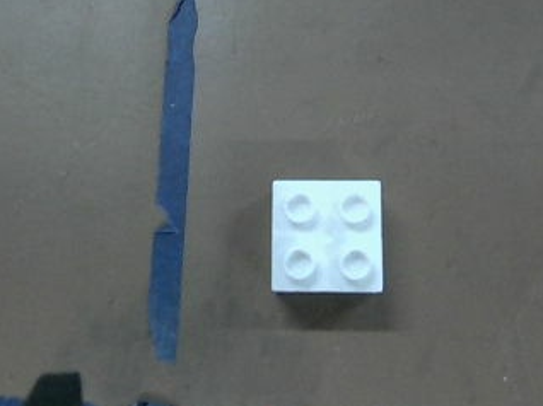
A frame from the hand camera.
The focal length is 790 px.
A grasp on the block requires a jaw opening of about 1.2 inches.
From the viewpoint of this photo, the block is 9.0 inches away.
